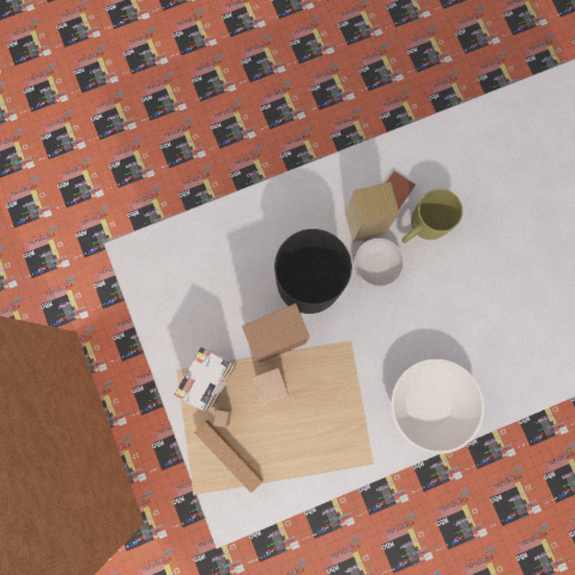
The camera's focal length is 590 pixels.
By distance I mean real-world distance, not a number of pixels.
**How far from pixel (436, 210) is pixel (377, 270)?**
16 centimetres

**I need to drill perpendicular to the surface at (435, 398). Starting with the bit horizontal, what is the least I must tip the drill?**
90 deg

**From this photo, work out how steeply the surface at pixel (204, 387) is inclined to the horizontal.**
0 deg

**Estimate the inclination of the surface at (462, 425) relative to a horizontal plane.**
61 deg

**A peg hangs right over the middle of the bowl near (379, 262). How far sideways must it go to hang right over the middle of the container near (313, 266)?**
13 centimetres

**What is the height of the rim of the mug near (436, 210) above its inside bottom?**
7 centimetres

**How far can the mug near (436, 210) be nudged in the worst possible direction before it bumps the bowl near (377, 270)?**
1 centimetre

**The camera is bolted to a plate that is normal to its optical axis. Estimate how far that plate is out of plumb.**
81 deg

